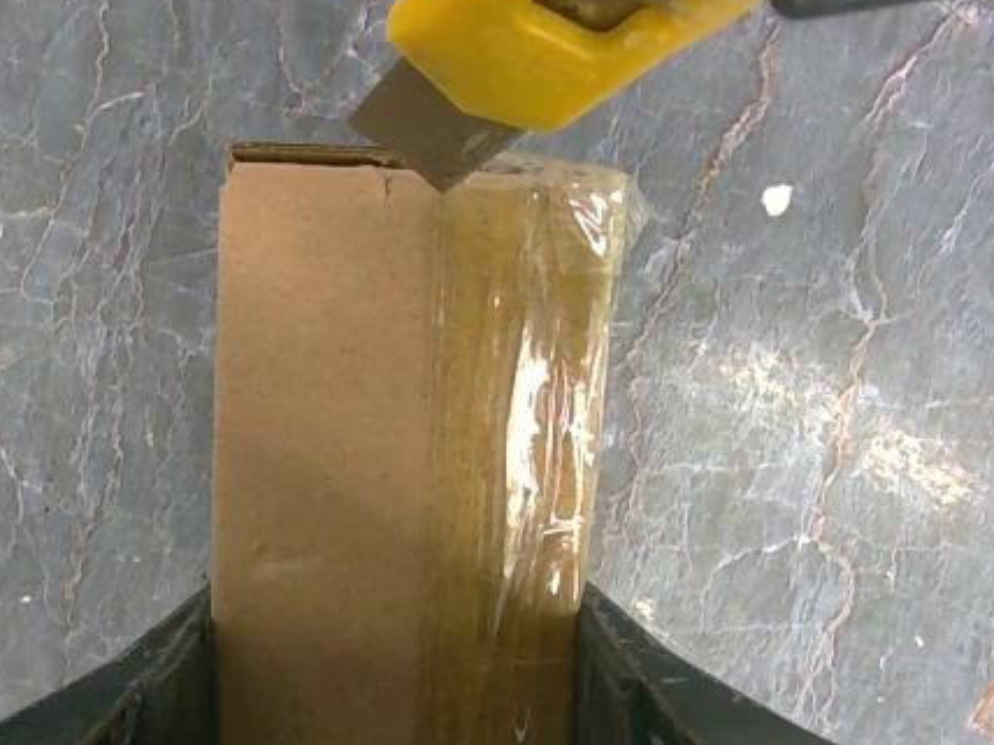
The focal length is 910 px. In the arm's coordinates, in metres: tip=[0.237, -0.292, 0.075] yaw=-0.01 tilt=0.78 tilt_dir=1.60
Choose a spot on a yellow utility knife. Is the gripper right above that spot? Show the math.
Yellow utility knife: at (521, 29)
Where the gripper would land: (394, 608)
Error right in the picture: about 0.014 m
Error up in the picture: about 0.066 m
Picture right, in the arm's axes = (cos(yaw), sin(yaw)) = (cos(-0.01), sin(-0.01)) = (1.000, -0.010)
Picture up, in the arm's axes = (-sin(yaw), cos(yaw)) = (0.010, 1.000)
Move = error right * picture right + error up * picture up = 0.014 * (1.000, -0.010) + 0.066 * (0.010, 1.000) = (0.015, 0.066) m
New position = tip + move = (0.237, -0.292) + (0.015, 0.066) = (0.252, -0.226) m
Distance to move = sqrt(0.015^2 + 0.066^2) = 0.068 m
Lined up (within 0.02 m)? 0.068 >= 0.02, so no
